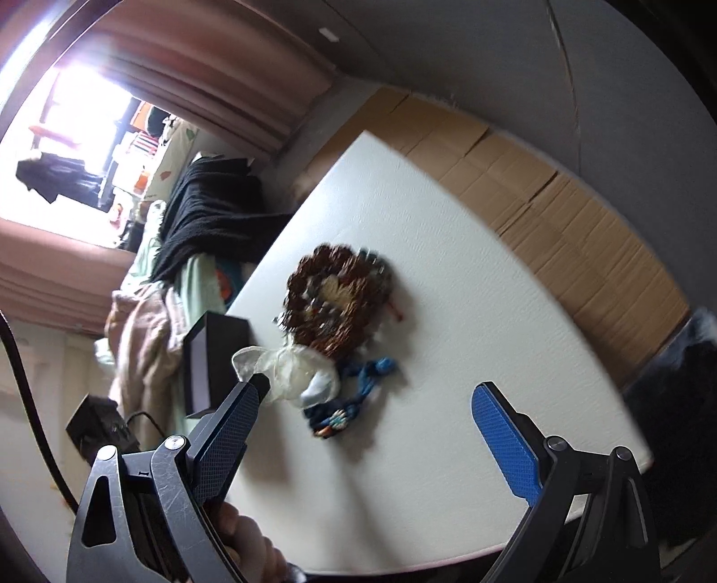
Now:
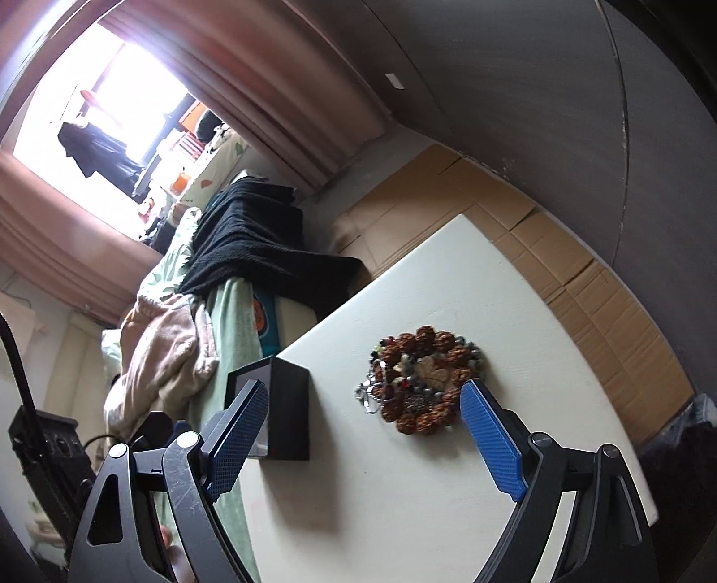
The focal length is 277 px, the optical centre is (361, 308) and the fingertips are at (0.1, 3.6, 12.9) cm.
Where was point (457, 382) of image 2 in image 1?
[353, 294]
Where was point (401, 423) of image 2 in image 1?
[311, 349]
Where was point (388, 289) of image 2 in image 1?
[302, 222]
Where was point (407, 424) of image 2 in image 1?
[316, 350]
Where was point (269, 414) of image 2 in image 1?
[208, 369]
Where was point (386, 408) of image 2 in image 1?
[295, 337]
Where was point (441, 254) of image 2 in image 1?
[348, 174]
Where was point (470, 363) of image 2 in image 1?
[371, 273]
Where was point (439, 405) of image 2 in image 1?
[342, 324]
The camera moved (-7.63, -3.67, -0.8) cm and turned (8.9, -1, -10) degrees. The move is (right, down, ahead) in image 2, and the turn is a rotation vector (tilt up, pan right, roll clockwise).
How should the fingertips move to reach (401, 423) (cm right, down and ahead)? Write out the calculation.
Same point in image 1: (311, 349)
Lens distortion: small
Without the rotation = (311, 349) rotated by (-8.9, 1, 10) degrees = (304, 385)
Disparity in x = 304 - 401 = -97 px
Pixels from centre = 304 - 361 = -57 px
Depth = (focal length * move right - pixels from centre * move ahead) / disparity = (277 * (-7.63) - (-57) * (-0.8)) / (-97) = (-2113.51 - 45.6) / (-97) = -2159.11 / (-97) = 22.3 cm
Right of the camera: about 3.4 cm
Down from the camera: about 9.9 cm
From the fingertips = (right, down, depth) - fingertips = (3.4, 9.9, 22.3) - (0.1, 3.6, 12.9) = (3.3, 6.3, 9.4) cm
Between the fingers? no
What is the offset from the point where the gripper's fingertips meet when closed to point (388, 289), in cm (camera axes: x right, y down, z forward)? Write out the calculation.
Same point in image 1: (302, 222)
Lens distortion: small
Without the rotation = (302, 222) rotated by (-8.9, 1, 10) degrees = (321, 259)
Disparity in x = 321 - 388 = -67 px
Pixels from centre = 321 - 361 = -40 px
Depth = (focal length * move right - pixels from centre * move ahead) / disparity = (277 * (-7.63) - (-40) * (-0.8)) / (-67) = (-2113.51 - 32) / (-67) = -2145.51 / (-67) = 32.0 cm
Right of the camera = (x - centre x) * depth / focal length = (388 - 361) * 32.0 / 277 = 3.1 cm
Down from the camera = (y - centre y) * depth / focal length = (289 - 308) * 32.0 / 277 = -2.2 cm
From the fingertips = (right, down, depth) - fingertips = (3.1, -2.2, 32.0) - (0.1, 3.6, 12.9) = (3.0, -5.8, 19.1) cm
Between the fingers? no
